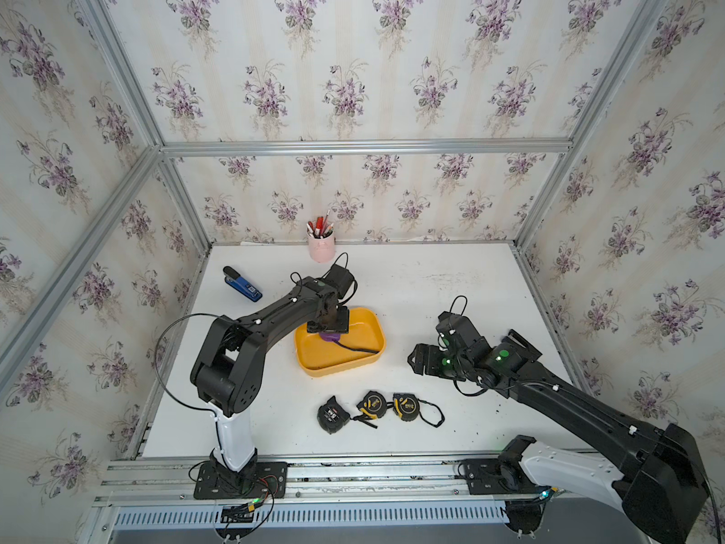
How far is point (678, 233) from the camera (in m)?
0.695
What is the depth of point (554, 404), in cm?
49.6
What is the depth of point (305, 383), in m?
0.906
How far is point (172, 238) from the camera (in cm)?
106.7
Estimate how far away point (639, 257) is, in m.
0.784
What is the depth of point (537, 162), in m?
1.032
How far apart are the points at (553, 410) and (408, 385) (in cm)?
43.2
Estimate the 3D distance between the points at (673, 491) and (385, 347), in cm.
58.9
